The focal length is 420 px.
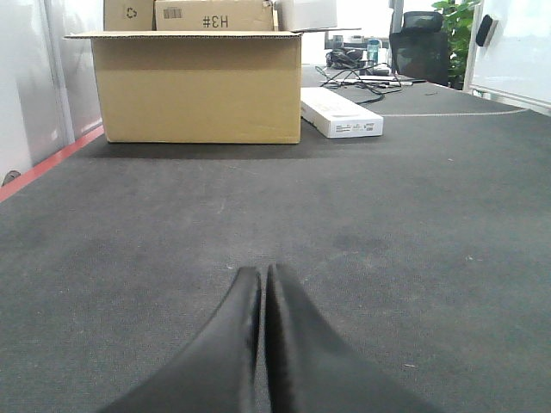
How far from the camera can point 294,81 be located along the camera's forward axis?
922mm

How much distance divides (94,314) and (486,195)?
1.926 feet

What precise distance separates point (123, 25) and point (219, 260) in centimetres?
68.4

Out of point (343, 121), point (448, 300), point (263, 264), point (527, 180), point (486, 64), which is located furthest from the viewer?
point (486, 64)

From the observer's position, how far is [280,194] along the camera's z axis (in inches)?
26.76

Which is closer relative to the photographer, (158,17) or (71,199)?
(71,199)

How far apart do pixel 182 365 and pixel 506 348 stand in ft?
1.21

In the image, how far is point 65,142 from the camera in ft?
3.39

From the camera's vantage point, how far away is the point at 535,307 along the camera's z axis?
40.5 cm

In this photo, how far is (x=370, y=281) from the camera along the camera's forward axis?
44.5cm

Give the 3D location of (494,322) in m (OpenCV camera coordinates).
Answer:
(0.203, 0.121, 0.384)

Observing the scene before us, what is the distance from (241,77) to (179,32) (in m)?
0.16

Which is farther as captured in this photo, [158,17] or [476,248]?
[158,17]

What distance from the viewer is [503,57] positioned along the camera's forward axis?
1.54 metres

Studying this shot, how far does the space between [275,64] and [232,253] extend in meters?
0.53

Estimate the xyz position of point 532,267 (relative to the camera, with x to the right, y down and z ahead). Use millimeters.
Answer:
(290, 87, 471)

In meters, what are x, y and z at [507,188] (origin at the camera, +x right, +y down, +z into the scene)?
(0.393, 0.000, 0.704)

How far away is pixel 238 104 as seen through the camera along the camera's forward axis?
0.94 m

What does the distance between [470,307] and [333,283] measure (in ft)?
0.42

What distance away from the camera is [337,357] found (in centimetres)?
7.4

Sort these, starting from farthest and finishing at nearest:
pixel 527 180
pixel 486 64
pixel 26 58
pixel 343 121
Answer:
pixel 486 64 → pixel 343 121 → pixel 26 58 → pixel 527 180

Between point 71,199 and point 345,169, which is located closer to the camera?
point 71,199

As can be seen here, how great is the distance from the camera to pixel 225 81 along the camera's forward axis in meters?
0.92
